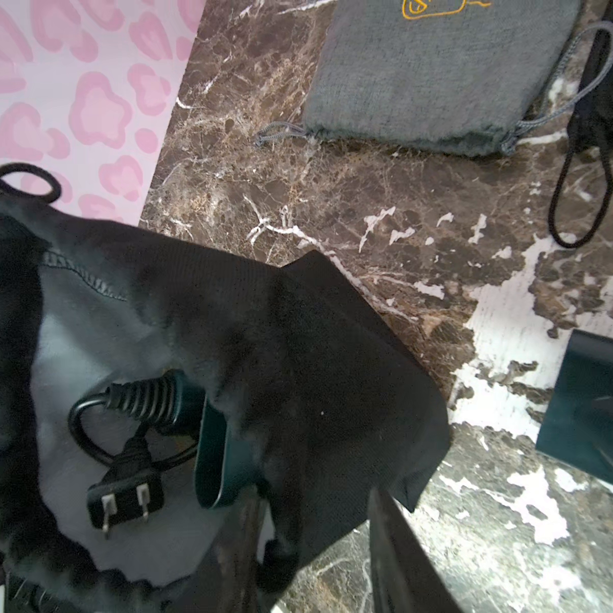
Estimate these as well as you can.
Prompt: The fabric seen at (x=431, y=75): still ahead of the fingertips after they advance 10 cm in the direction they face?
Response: yes

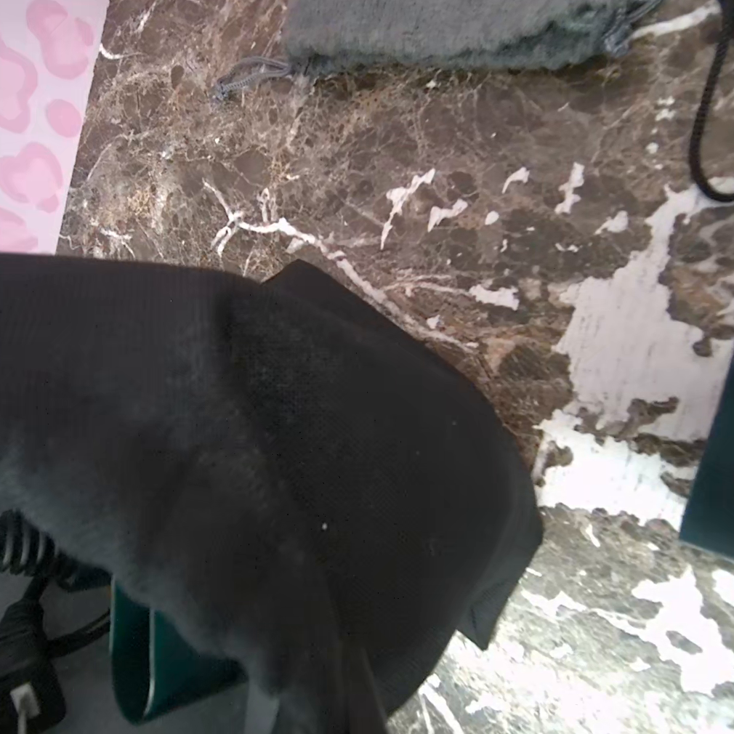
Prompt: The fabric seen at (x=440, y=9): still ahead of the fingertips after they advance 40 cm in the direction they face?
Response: no

